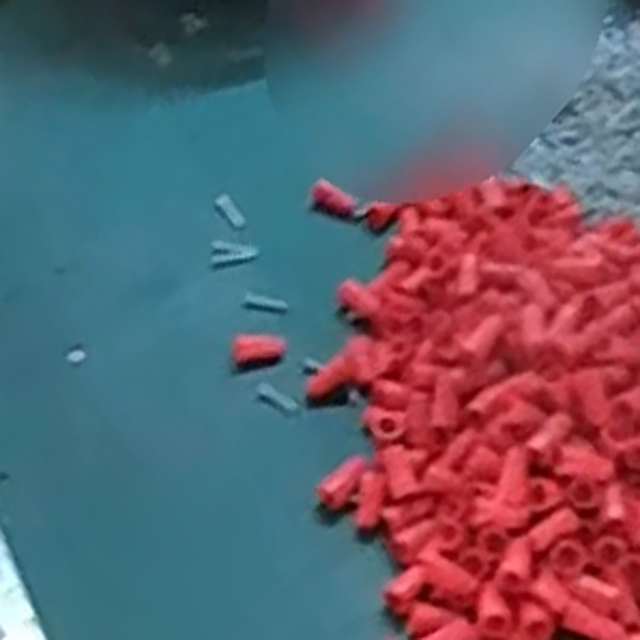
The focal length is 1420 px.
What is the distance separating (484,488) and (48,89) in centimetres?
34.9

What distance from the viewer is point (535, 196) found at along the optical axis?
688mm

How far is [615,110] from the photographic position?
763 mm

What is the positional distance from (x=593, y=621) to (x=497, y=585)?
0.128 feet

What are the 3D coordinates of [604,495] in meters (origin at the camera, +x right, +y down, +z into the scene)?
(0.113, 0.069, 0.571)

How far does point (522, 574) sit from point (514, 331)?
0.11 meters

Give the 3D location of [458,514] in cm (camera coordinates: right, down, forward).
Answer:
(5.6, 7.8, 57.8)

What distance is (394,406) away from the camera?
615 mm

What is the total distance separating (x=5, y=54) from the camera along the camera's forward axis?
0.79 meters

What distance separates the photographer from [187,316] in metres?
0.67

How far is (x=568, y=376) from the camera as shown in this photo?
23.37 inches

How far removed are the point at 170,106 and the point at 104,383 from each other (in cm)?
18.6

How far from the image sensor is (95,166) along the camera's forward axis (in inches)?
28.63

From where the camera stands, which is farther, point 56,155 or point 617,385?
point 56,155

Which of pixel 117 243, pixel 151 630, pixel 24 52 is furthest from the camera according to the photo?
pixel 24 52

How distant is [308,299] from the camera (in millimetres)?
677

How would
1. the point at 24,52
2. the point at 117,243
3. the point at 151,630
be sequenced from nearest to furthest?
the point at 151,630
the point at 117,243
the point at 24,52

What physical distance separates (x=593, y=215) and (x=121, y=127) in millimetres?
252

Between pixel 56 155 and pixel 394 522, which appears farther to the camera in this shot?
pixel 56 155

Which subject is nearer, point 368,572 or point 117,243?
point 368,572

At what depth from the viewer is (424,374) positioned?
2.021ft

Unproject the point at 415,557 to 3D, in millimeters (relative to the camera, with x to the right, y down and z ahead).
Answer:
(38, 94, 575)

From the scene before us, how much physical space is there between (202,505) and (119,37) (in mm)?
310
